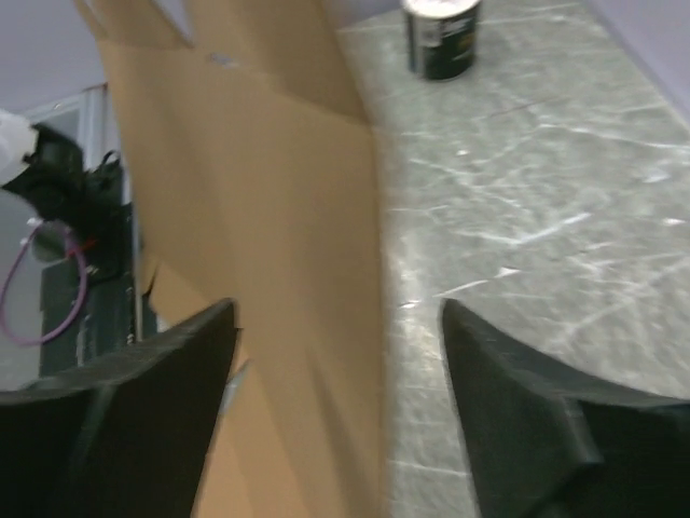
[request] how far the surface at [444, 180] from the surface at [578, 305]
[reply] Close to 0.22 m.
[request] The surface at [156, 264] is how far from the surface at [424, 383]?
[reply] The distance is about 0.37 m.
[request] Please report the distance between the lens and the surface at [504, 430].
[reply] Roughly 0.09 m from the viewpoint.
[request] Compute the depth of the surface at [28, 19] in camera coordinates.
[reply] About 0.62 m from the camera.
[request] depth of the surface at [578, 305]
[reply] Estimated at 0.45 m.
